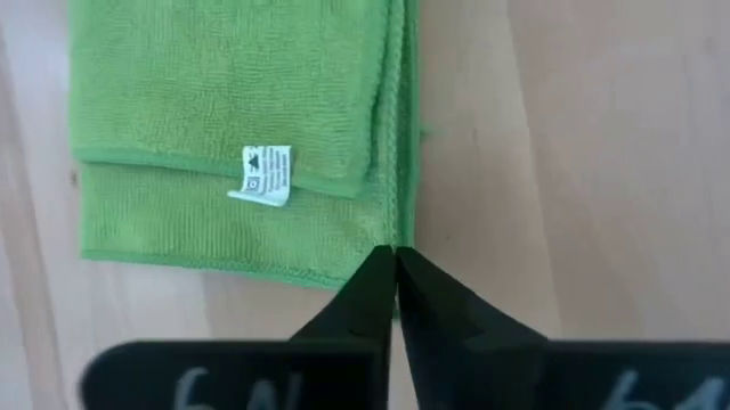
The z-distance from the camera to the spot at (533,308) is 12.6 cm.
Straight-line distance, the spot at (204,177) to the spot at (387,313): 10.7 cm.
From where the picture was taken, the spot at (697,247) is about 11.2 cm away.
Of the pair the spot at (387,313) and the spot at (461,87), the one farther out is the spot at (461,87).
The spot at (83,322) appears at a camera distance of 18.3 cm.
